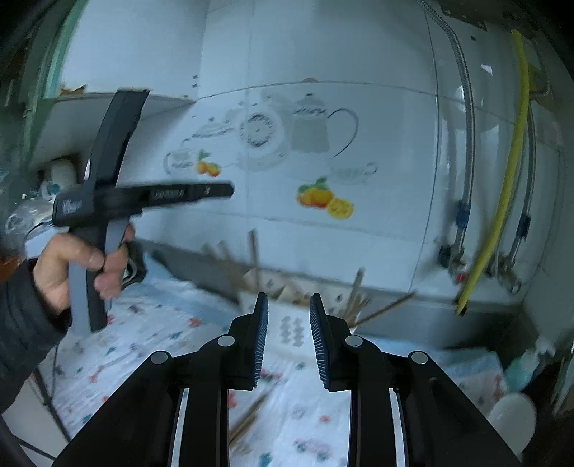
(1) The spot at x=176, y=290 — depth?
Solution: 51.7 cm
(2) Find the depth of the spot at x=284, y=78.
Solution: 30.2 cm
(3) I'd like the distance from the camera to the spot at x=153, y=86.
Solution: 25.5 cm
(4) Say the depth of the spot at x=108, y=320.
Solution: 39.7 cm
(5) Measure how far the spot at x=397, y=117 and the spot at x=284, y=78 are from each other.
Solution: 19.8 cm
(6) how far apart the spot at x=153, y=86 and the spot at x=314, y=70
Solution: 27.6 cm
